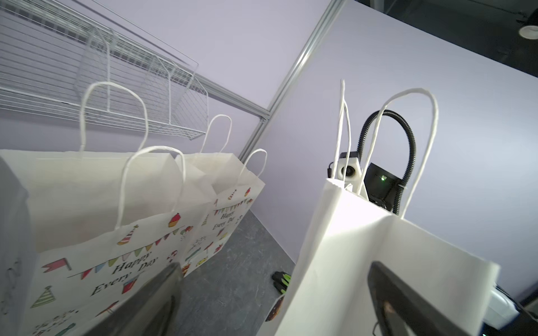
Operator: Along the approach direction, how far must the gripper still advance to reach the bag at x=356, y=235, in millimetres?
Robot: 43 mm from the fingertips.
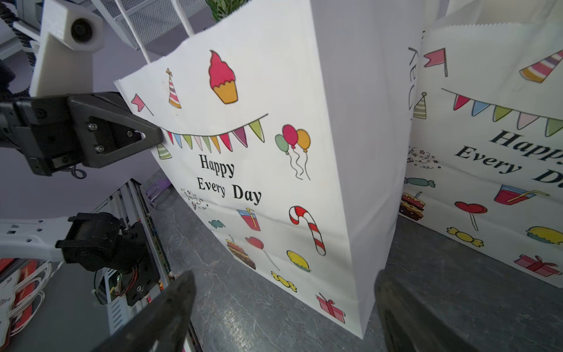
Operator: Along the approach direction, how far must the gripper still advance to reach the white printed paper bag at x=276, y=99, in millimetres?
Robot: 29 mm from the fingertips.
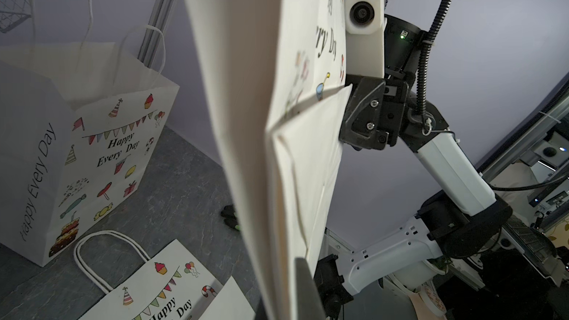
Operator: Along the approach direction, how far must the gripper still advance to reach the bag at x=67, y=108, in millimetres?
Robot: 209 mm from the fingertips.
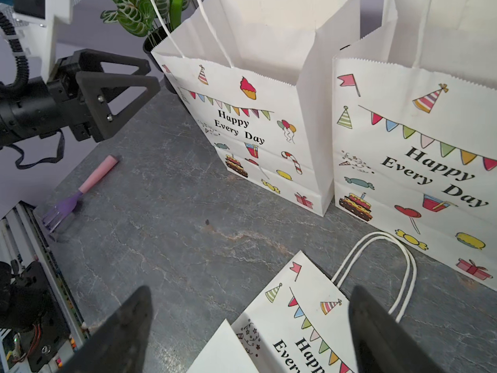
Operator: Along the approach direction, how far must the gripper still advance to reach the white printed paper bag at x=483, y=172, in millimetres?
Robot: 108 mm from the fingertips.
